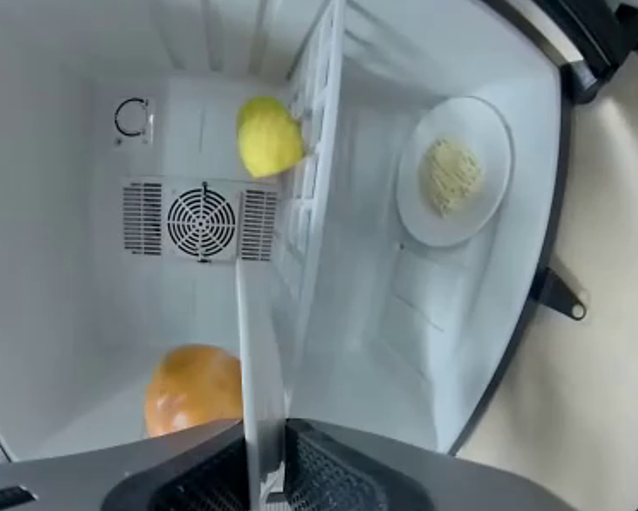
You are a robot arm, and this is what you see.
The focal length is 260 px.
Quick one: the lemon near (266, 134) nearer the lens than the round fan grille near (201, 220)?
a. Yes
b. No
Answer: a
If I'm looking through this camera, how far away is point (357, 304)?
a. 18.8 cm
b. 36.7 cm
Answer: b
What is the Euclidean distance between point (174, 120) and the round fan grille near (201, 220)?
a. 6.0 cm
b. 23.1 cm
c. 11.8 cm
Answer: c
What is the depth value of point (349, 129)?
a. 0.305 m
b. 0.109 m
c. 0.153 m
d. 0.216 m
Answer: a
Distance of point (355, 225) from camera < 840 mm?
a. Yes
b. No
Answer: a
